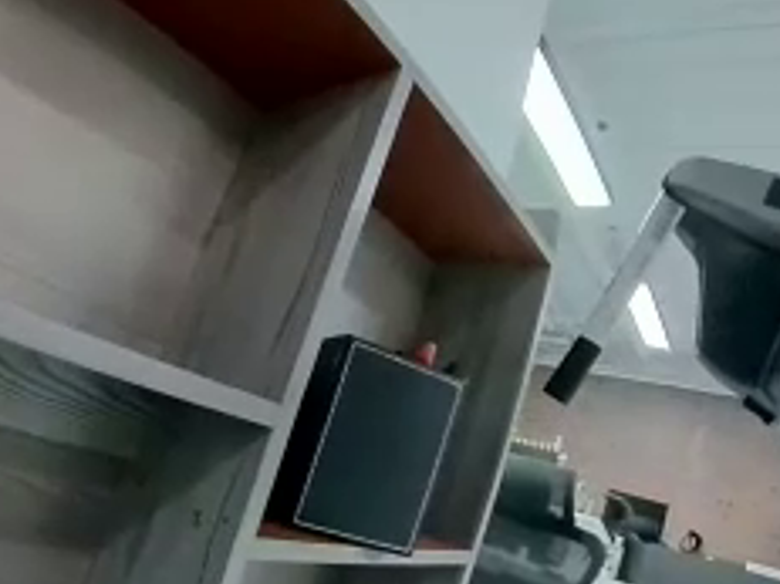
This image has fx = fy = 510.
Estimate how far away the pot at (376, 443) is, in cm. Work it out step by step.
True size ≈ 11.5 cm
Opposite edges: (336, 539), (397, 356)
Apparent size = √((397 - 336)² + (539 - 356)²) = 193 px
Distance = focal length · true size / apparent size = 510 · 11.5 / 193 = 30.4 cm
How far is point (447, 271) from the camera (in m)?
0.522
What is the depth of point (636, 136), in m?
2.136
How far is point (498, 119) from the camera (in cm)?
59.0
